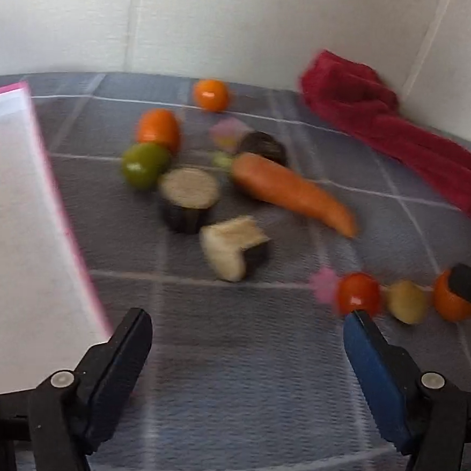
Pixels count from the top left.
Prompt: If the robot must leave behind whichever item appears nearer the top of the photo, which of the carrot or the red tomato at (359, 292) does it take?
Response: The red tomato.

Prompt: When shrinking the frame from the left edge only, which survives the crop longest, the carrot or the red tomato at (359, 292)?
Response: The red tomato.

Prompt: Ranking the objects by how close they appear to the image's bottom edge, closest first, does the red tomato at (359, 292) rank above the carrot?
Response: Yes.

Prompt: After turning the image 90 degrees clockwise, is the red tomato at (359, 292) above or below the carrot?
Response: Below.

